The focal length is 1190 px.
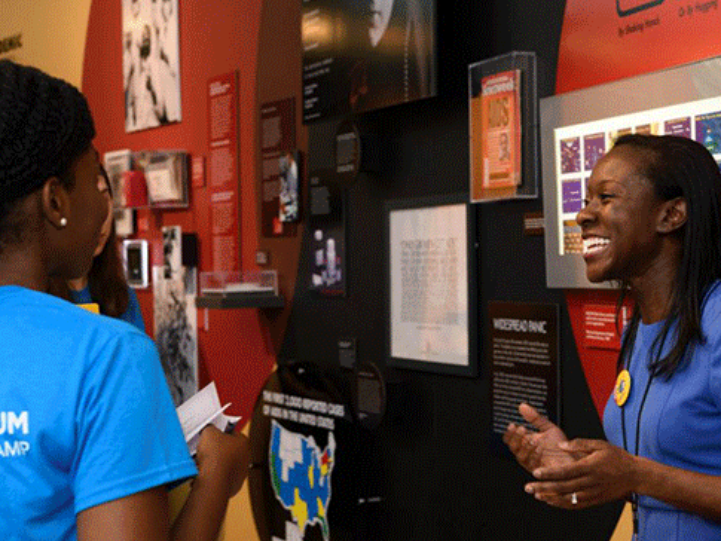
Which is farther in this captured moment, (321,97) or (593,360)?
(321,97)

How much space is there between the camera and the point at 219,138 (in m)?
4.82

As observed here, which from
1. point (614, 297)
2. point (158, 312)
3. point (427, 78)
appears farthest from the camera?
point (158, 312)

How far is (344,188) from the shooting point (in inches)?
160

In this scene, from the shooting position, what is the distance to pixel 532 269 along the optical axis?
127 inches

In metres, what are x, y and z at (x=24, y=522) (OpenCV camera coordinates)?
(-0.34, 0.26, 1.22)

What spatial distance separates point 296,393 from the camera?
4.32 m

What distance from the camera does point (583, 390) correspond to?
3.03 m

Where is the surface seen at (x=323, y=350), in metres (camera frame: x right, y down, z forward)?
(-0.13, 0.28, 4.22)

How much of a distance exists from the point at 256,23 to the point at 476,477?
2012 mm

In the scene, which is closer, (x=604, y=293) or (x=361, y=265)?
(x=604, y=293)

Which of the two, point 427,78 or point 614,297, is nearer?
point 614,297

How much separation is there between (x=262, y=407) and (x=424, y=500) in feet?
3.43

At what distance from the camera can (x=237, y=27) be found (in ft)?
15.3

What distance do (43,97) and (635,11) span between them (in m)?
1.89

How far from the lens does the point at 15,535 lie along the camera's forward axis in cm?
122

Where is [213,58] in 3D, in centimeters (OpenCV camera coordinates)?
(-60, -86, 483)

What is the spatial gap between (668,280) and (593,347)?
3.09 feet

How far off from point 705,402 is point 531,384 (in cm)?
134

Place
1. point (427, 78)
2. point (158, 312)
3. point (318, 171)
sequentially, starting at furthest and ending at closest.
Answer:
point (158, 312)
point (318, 171)
point (427, 78)

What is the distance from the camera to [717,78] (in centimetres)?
248

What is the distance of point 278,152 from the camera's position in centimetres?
444

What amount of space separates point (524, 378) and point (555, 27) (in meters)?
0.93
